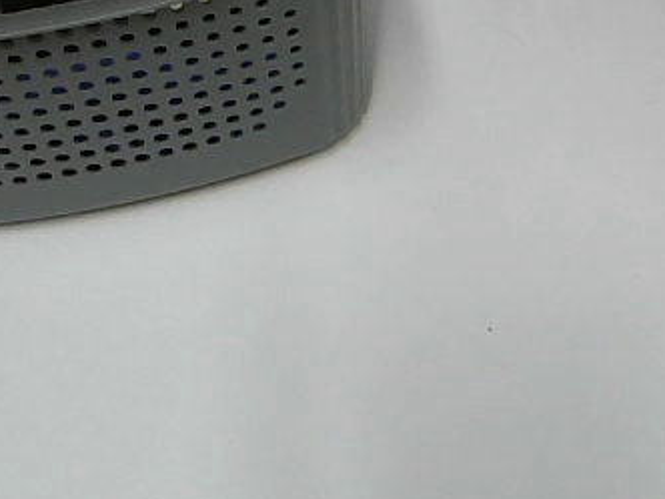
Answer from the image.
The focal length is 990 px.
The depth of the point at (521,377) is 15.1 inches.
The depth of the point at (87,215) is 17.3 inches.
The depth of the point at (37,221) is 17.3 inches.
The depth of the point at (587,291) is 15.7 inches.
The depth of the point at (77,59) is 13.8 inches.
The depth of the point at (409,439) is 14.8 inches.
